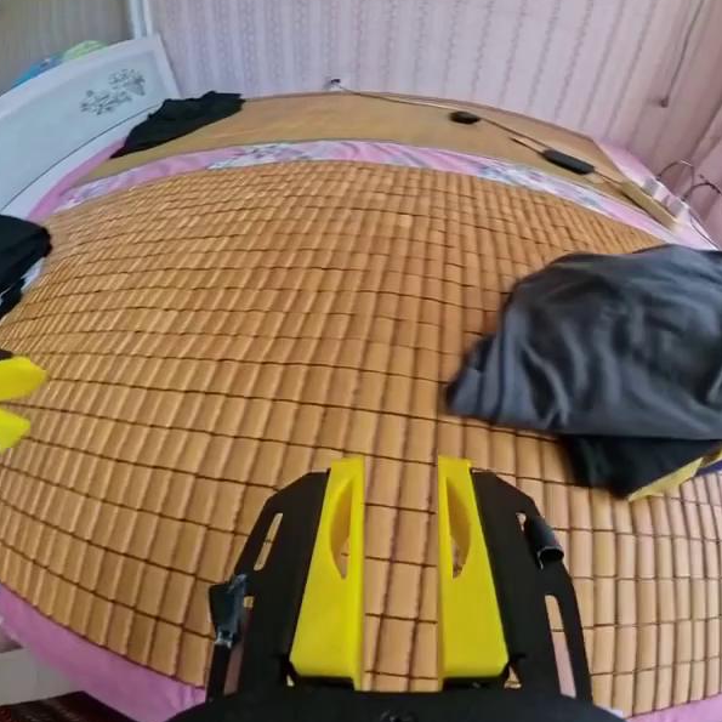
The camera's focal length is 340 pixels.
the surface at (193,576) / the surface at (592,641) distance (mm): 316
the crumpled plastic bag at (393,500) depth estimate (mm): not in this picture
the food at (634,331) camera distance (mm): no food visible
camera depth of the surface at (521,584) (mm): 58
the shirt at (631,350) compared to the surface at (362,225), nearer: shirt at (631,350)
